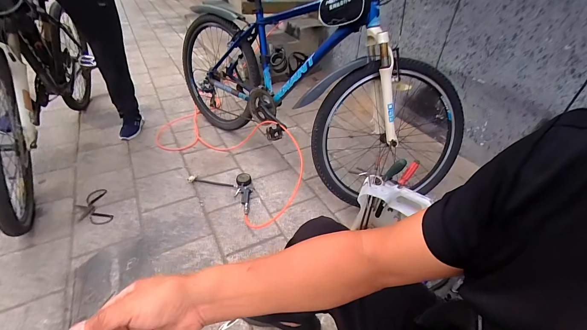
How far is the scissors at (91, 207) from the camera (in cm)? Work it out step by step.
Opposite edges: (78, 222), (109, 214)
True size across the view ≈ 14.0 cm
Size in the image = √((109 − 78)² + (222 − 214)²) = 32 px
Focal length ≈ 280 px
Depth = focal length × true size ÷ size in the image = 280 × 14.0 ÷ 32 = 122.5 cm
